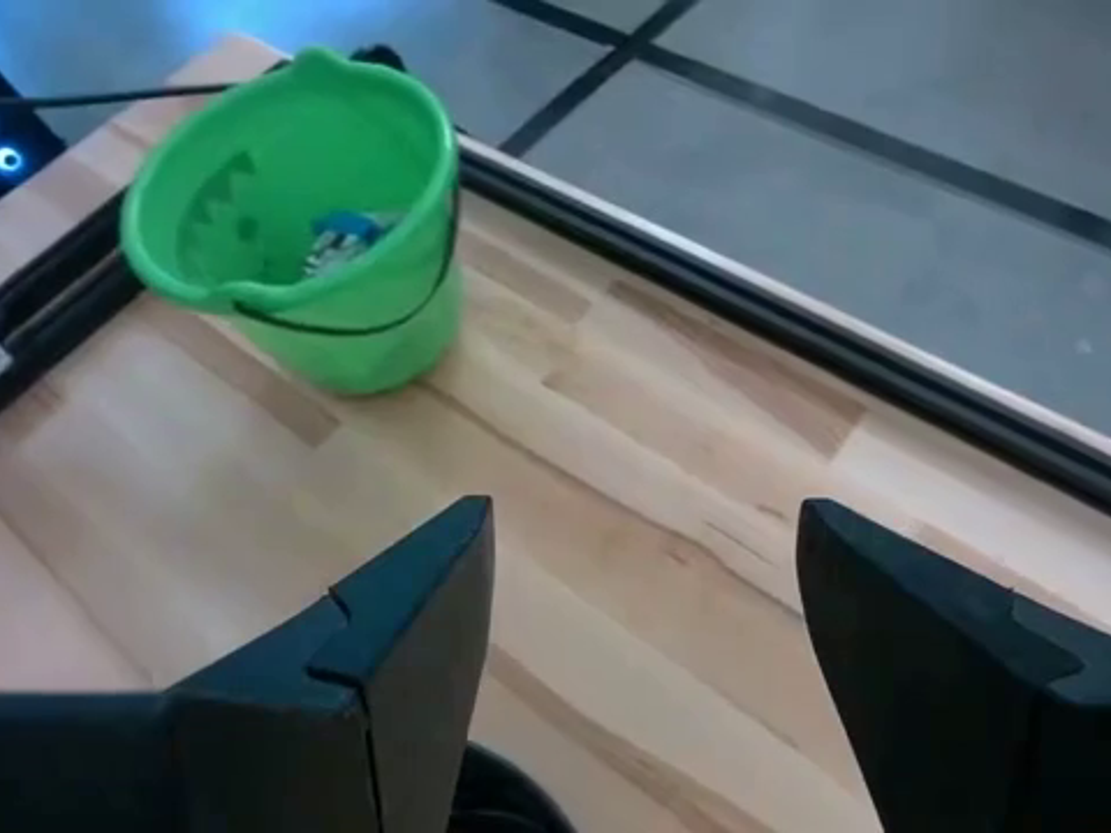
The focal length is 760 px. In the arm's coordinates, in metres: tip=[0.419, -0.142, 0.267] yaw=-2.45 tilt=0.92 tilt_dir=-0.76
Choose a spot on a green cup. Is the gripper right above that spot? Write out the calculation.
Green cup: pixel (299, 220)
Going straight down, the gripper lands at: (716, 765)
Offset right in the picture ≈ -0.226 m
Offset up in the picture ≈ 0.298 m
Picture right, in the arm's axes = (cos(yaw), sin(yaw)) = (cos(-2.45), sin(-2.45)) = (-0.770, -0.638)
Picture up, in the arm's axes = (-sin(yaw), cos(yaw)) = (0.638, -0.770)
Move = offset right × picture right + offset up × picture up = -0.226 × (-0.770, -0.638) + 0.298 × (0.638, -0.770) = (0.364, -0.085) m
Target = tip + move = (0.419, -0.142) + (0.364, -0.085) = (0.783, -0.227) m
Length of the move = √(0.364² + (-0.085)²) = 0.374 m
Lined up (within 0.02 m)? 0.374 ≥ 0.02, so no
